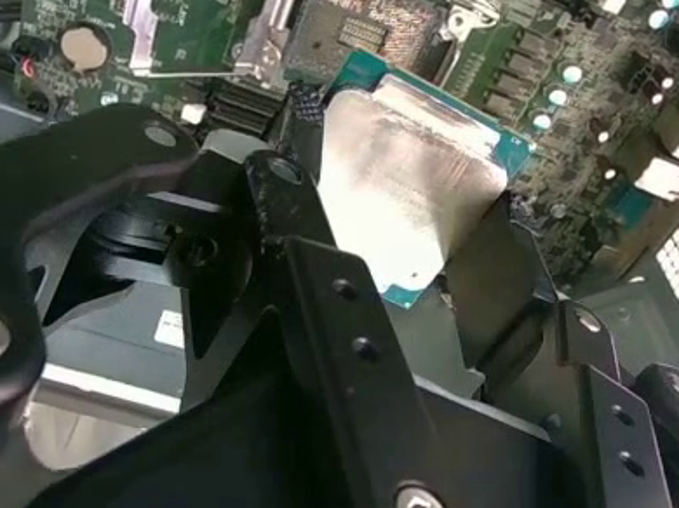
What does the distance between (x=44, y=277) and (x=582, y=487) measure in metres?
0.069

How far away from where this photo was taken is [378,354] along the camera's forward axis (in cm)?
7.9

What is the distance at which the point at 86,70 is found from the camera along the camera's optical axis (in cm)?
31.4

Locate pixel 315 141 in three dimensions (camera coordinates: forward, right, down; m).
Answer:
(0.128, -0.004, -0.021)

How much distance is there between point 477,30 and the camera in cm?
29.6

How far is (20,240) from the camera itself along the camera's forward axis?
0.240 feet

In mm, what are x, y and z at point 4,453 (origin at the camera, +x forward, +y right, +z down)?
(63, -30, 18)

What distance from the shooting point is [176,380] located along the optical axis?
0.788 feet

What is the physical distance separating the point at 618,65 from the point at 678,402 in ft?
0.771

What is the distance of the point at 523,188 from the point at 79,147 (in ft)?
0.933

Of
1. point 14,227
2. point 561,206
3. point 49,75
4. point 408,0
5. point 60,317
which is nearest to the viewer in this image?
point 14,227

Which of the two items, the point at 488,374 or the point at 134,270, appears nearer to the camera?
the point at 134,270

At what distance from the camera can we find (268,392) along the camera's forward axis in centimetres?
7.6

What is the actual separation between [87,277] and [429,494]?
0.192 feet

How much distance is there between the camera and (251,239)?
10.1cm

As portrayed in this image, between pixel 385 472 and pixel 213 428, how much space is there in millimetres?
18

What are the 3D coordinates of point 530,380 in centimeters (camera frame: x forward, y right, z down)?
(11.1, 3.1, 2.0)

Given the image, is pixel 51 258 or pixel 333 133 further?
pixel 333 133

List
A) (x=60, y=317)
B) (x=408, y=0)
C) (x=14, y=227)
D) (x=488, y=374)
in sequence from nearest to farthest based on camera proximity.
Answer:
(x=14, y=227), (x=60, y=317), (x=488, y=374), (x=408, y=0)

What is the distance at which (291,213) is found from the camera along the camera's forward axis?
3.99 inches

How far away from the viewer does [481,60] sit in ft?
0.995

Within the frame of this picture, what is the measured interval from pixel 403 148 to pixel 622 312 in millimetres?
206

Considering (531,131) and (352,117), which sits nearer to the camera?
(352,117)
